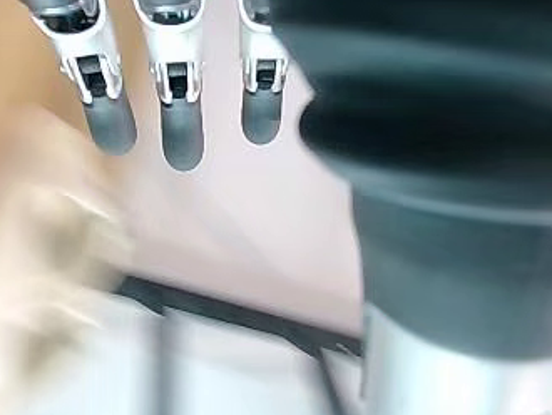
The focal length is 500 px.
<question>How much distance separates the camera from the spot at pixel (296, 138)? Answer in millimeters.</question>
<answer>That's 494 mm.</answer>
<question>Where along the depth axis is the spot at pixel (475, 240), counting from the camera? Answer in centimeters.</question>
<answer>Around 5.7 cm.</answer>
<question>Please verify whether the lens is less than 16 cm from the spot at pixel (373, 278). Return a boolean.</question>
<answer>True</answer>
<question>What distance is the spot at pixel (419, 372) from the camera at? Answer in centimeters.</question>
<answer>Approximately 6.6 cm.</answer>
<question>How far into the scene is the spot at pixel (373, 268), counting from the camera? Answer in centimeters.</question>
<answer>Around 6.5 cm.</answer>
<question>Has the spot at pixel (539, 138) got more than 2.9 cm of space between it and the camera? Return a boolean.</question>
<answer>True</answer>
